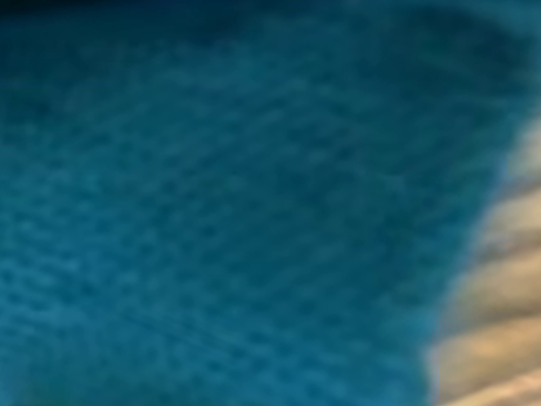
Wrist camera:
Measured from the camera, point (170, 56) is 0.067 meters away.
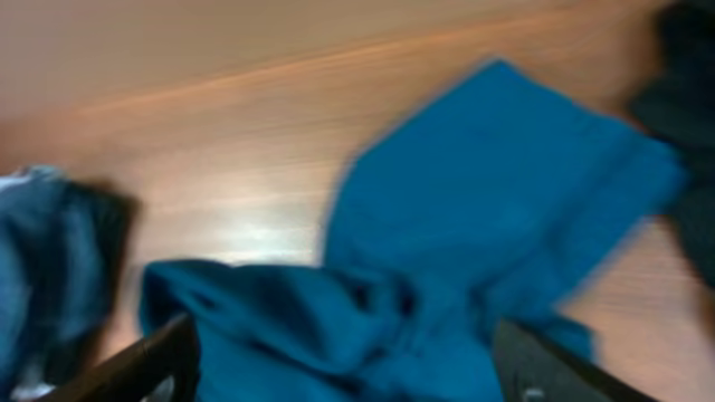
Measured from the camera, point (552, 279) is 0.291 meters away.
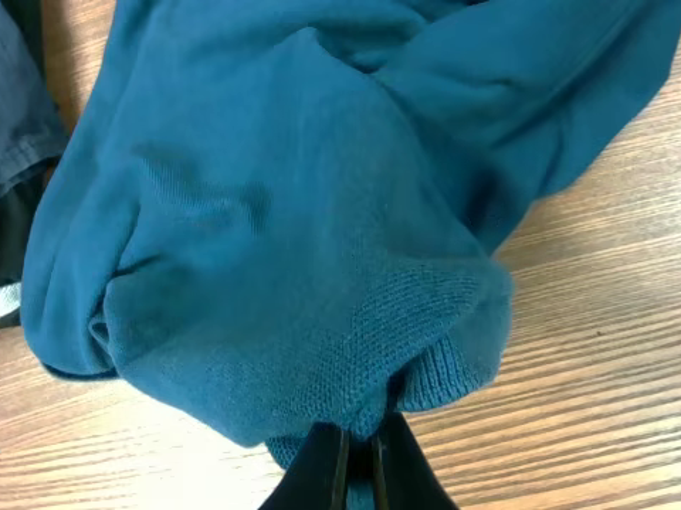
Measured from the camera, point (341, 458) is 0.069 meters away.
